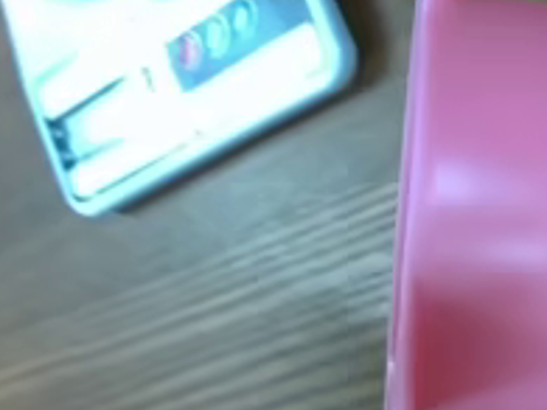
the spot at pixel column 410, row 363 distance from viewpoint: 9.2 centimetres
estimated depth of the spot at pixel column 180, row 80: 36.5 centimetres
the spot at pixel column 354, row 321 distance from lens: 34.0 centimetres
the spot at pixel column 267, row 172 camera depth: 36.4 centimetres
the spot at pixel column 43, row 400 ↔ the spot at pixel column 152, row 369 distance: 7.5 centimetres
